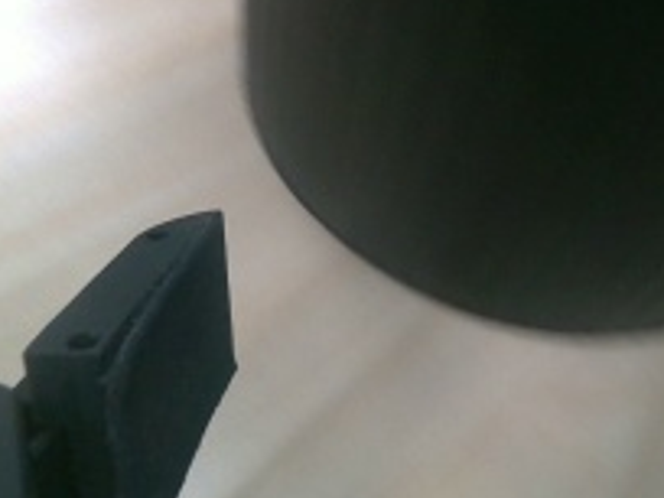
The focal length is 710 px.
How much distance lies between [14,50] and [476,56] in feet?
0.512

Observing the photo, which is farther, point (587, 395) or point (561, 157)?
point (587, 395)

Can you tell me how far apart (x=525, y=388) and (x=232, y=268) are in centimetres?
8.2

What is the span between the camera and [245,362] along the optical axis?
0.570 ft

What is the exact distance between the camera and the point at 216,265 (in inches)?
3.86

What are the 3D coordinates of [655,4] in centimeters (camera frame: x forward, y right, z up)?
(10.2, 5.0, 3.7)

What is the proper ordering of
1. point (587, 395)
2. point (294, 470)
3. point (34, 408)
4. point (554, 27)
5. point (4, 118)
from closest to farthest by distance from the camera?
point (34, 408), point (554, 27), point (294, 470), point (587, 395), point (4, 118)

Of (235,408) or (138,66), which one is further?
(138,66)

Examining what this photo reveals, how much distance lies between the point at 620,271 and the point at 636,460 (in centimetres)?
5.1

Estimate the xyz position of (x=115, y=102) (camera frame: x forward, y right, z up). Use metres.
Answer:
(0.213, -0.063, 0.044)

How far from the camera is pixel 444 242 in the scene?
169mm

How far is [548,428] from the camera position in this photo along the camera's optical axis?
176 millimetres

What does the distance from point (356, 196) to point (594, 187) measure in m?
0.061

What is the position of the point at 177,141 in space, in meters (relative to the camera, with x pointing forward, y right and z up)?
(0.208, -0.044, 0.031)

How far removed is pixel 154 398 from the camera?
0.079 m

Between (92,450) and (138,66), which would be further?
(138,66)

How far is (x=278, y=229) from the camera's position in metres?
0.196

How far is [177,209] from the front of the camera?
0.195 metres

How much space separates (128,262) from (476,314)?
12.2cm

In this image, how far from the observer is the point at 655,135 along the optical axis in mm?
122

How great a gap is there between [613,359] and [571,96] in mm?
96

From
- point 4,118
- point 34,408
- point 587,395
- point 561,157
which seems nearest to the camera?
point 34,408

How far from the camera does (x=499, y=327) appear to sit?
19.0cm
